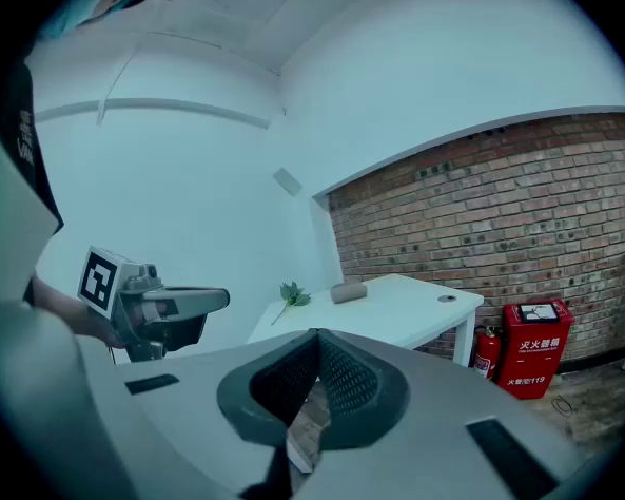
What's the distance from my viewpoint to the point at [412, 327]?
about 37.2 centimetres
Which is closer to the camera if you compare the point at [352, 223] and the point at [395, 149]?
the point at [395, 149]
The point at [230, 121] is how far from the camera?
about 94.6 centimetres
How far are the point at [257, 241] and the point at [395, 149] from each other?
about 97.8 centimetres
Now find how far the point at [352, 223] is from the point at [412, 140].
about 65.3 centimetres
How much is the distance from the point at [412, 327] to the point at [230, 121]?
about 160.4 centimetres
